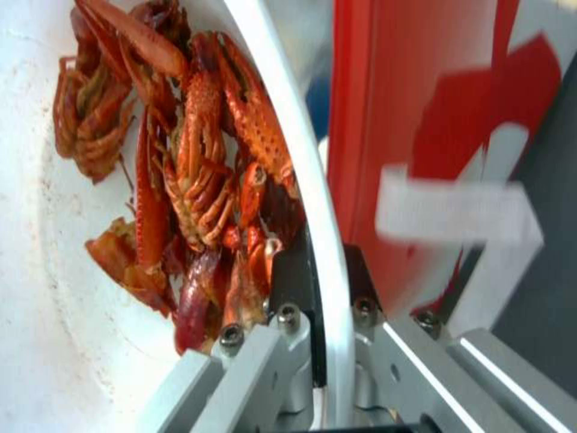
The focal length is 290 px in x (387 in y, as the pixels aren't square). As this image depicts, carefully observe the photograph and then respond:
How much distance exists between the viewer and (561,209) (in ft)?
1.005

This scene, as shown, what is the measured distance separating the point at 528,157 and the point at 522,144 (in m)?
0.043

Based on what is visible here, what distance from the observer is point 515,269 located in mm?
206

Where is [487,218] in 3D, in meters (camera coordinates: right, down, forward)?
(0.134, 0.002, 0.196)

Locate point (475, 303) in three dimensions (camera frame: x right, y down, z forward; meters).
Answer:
(0.142, 0.050, 0.221)

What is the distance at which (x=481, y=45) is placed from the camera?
0.216 metres

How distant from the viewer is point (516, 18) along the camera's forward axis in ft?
0.752

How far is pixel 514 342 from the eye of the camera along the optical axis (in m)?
0.349

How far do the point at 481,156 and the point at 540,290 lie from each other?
0.162 m

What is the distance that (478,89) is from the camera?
0.228 meters

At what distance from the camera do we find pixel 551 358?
1.053ft

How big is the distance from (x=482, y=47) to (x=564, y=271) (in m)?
0.221

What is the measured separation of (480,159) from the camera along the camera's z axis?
26.2 cm
